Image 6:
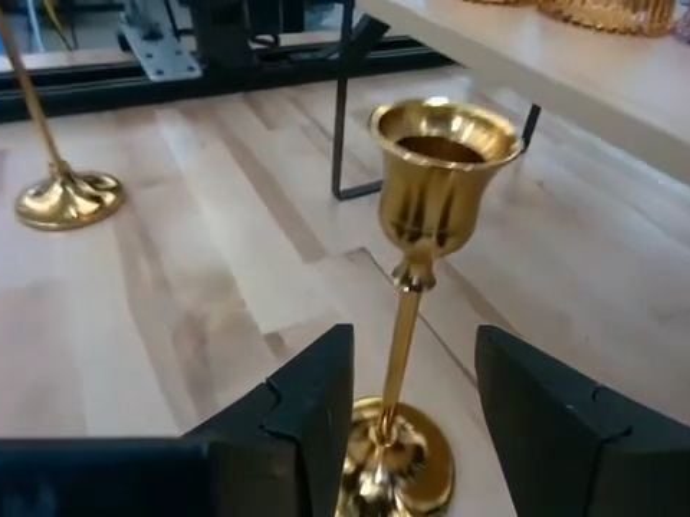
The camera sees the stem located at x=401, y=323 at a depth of 5.3 inches.
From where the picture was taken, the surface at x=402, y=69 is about 23.0 inches away.
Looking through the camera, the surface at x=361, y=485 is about 7.3 inches away.
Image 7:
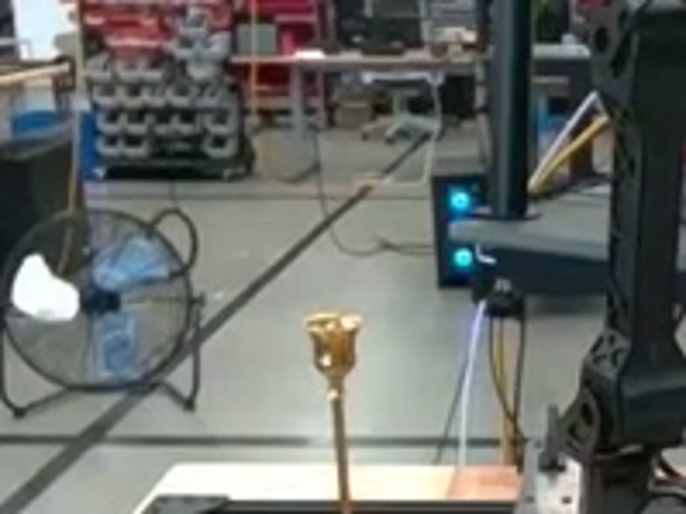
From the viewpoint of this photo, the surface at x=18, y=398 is 118.0 inches away.
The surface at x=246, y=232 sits 156.9 inches from the camera.
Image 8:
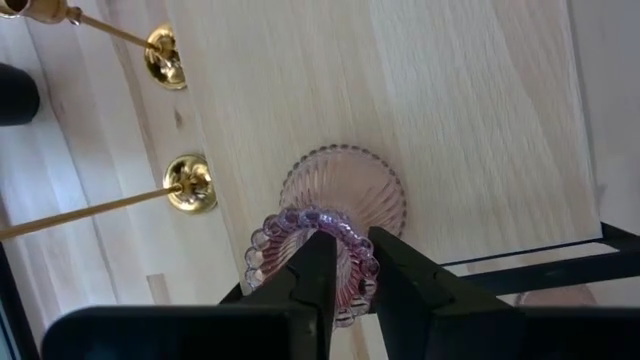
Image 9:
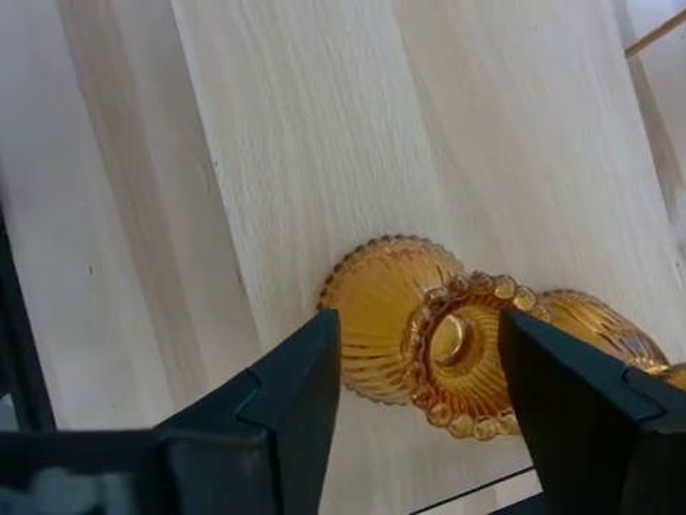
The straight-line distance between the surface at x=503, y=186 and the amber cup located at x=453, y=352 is 3.5 inches.
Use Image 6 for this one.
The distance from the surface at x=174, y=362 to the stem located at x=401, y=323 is 5.9 inches.
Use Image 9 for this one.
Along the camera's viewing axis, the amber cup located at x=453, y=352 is 5.7 inches out.
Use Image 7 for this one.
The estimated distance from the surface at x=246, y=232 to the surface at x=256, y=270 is 15.0 inches.
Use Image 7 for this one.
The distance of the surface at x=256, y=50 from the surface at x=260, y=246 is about 37.9 inches.
